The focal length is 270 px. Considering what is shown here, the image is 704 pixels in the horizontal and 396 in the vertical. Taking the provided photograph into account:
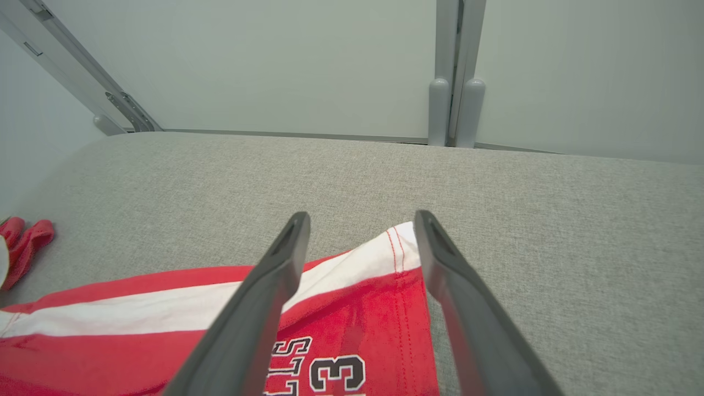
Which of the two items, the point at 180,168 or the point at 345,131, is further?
the point at 345,131

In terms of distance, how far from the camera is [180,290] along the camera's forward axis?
197 millimetres

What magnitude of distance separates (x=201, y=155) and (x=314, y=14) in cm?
36.1

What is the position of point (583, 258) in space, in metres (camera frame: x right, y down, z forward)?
(0.160, 0.043, 0.182)

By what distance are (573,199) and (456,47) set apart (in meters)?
0.398

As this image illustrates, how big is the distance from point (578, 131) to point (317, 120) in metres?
0.590

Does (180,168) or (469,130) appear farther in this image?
(469,130)

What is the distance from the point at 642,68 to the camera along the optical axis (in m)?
0.411

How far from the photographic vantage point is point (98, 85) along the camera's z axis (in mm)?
787

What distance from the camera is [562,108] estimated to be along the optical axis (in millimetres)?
508

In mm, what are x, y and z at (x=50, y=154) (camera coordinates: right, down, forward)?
(-796, -112, 675)

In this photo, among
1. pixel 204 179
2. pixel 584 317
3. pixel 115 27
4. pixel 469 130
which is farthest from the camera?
pixel 115 27

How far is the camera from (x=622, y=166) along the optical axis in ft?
0.756

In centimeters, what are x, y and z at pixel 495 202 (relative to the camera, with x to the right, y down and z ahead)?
(11.9, 0.5, 22.4)

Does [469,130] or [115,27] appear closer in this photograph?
[469,130]

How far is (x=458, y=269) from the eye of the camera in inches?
3.16

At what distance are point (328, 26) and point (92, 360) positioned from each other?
579mm

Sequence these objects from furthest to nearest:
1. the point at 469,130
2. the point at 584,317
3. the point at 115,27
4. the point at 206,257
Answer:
the point at 115,27 → the point at 469,130 → the point at 206,257 → the point at 584,317

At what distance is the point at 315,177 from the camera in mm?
280

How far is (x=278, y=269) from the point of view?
80 mm

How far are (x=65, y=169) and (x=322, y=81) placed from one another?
0.497 meters

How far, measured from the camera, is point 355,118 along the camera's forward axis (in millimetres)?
689

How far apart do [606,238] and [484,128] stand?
46.9 cm
